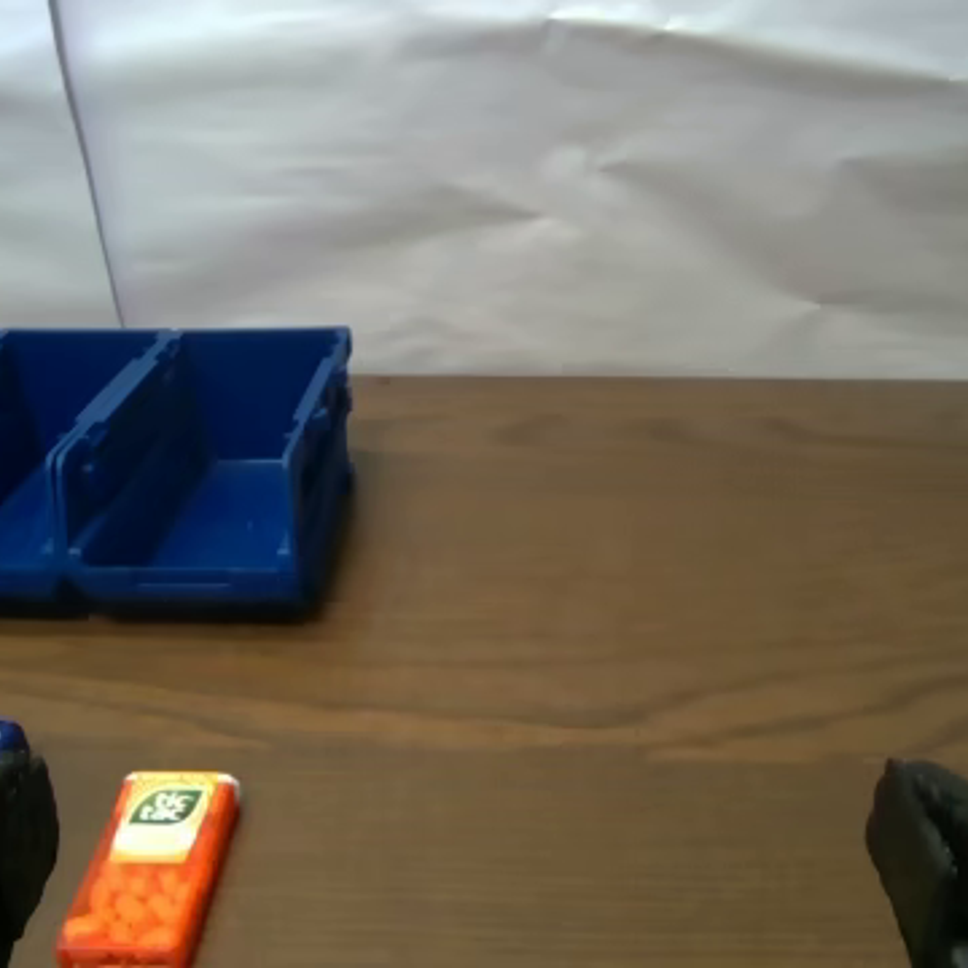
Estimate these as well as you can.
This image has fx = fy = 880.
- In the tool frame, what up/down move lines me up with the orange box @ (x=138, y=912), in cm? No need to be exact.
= 15 down
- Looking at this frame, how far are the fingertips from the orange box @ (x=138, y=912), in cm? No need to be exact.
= 20
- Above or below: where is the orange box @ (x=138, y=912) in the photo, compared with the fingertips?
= below
